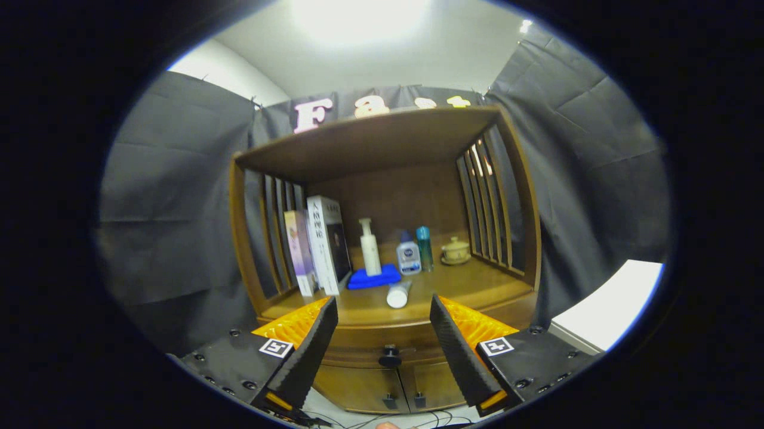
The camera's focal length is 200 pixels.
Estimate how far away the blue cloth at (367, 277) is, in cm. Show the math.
Real size: about 12.7 cm
Endpoints: (349, 281), (398, 272)
Apparent size = sqrt((398 - 349)^2 + (281 - 272)^2) = 50 px
Depth = focal length * real size / apparent size = 200 * 12.7 / 50 = 50.8 cm
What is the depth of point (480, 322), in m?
0.094
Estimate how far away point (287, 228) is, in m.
0.425
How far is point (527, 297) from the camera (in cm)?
25.2
